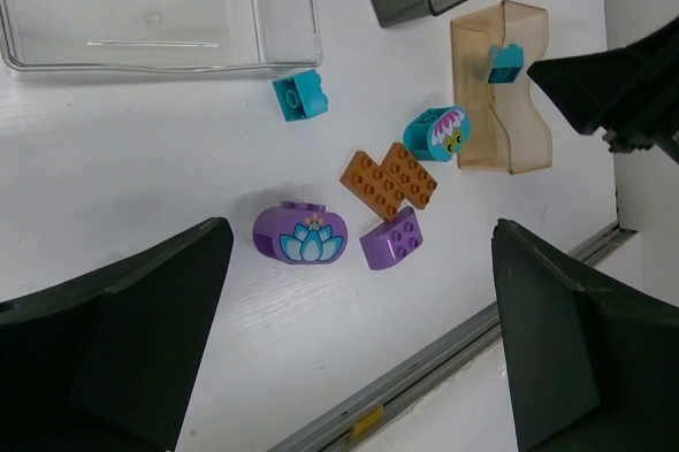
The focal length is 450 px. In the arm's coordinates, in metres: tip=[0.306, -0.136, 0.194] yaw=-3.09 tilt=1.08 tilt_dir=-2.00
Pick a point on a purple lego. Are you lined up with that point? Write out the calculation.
Purple lego: at (292, 232)
Going straight down, the gripper lands at: (174, 207)
Error right in the image ≈ 0.069 m
Error up in the image ≈ -0.018 m
Image right, in the arm's axes = (cos(yaw), sin(yaw)) = (cos(-3.09), sin(-3.09)) = (-0.999, -0.052)
Image up, in the arm's axes = (-sin(yaw), cos(yaw)) = (0.052, -0.999)
Move = error right * image right + error up * image up = 0.069 * (-0.999, -0.052) + (-0.018) * (0.052, -0.999) = (-0.070, 0.014) m
Target = tip + move = (0.306, -0.136) + (-0.070, 0.014) = (0.236, -0.122) m
Distance to move = sqrt((-0.070)^2 + 0.014^2) = 0.071 m
Lined up (within 0.02 m)? 0.071 >= 0.02, so no
